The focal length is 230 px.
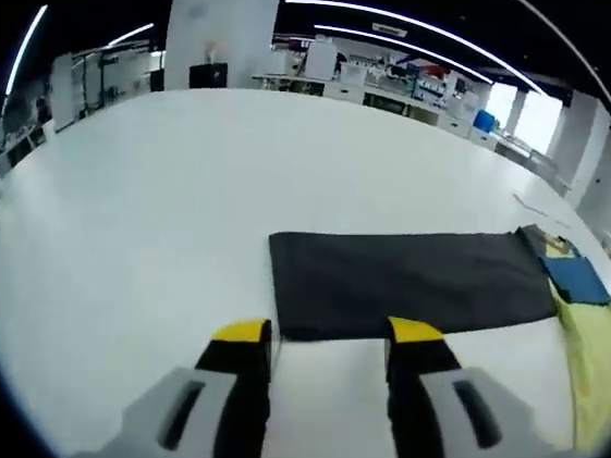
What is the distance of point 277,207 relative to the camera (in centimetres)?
22.2

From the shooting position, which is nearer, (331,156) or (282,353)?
(282,353)

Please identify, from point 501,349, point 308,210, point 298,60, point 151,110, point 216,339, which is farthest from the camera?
point 298,60

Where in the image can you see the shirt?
(593,345)

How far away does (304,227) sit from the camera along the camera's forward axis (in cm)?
20.3

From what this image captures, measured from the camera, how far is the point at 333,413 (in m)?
0.09

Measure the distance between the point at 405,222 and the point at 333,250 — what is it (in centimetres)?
9.6

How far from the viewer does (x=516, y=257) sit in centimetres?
19.4

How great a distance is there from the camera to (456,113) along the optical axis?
185.4 centimetres

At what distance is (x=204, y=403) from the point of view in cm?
4.8

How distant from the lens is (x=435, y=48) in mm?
4003

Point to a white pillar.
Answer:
(223, 24)

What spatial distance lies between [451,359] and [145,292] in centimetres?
18.4

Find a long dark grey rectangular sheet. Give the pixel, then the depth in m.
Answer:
[413, 283], 0.161 m

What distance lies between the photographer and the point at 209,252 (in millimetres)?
168

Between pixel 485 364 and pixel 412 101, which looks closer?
pixel 485 364

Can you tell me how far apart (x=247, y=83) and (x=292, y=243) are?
255.0 cm

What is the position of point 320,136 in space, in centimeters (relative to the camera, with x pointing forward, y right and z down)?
(40.8, 2.7, -17.4)

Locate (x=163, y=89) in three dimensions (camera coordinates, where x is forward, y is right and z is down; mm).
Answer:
(1976, -1737, -1628)

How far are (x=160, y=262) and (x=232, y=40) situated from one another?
8.076 ft

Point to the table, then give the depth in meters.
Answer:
(130, 186), 0.227 meters
